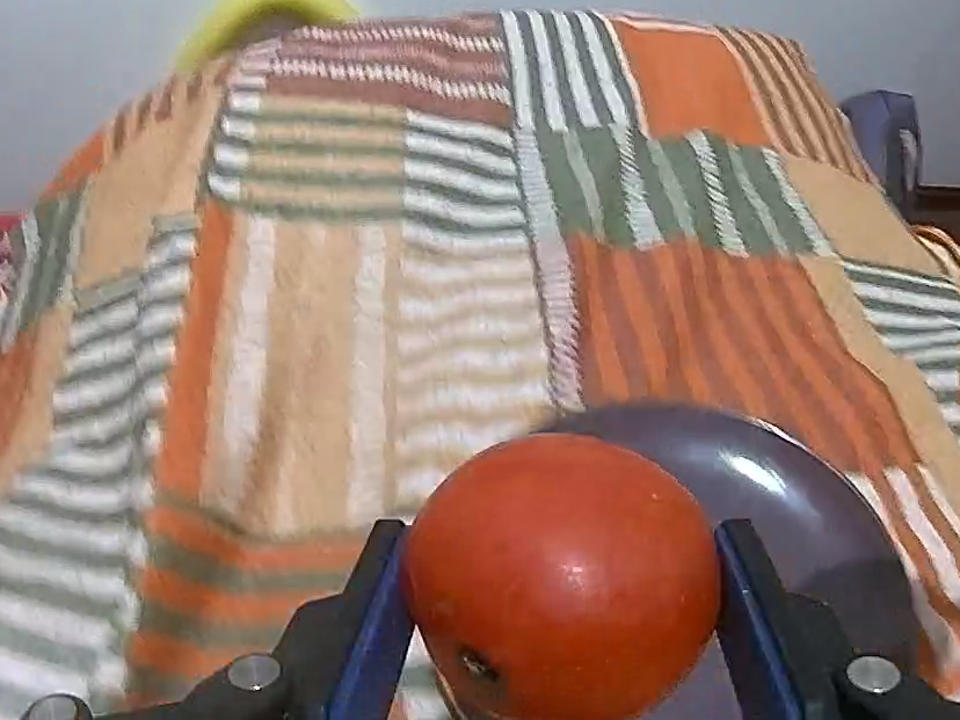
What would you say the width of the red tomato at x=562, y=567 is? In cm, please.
About 4.7 cm, judging by the image.
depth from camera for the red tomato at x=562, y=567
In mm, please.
That's 94 mm.
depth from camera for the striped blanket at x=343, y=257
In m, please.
Depth: 0.381 m.
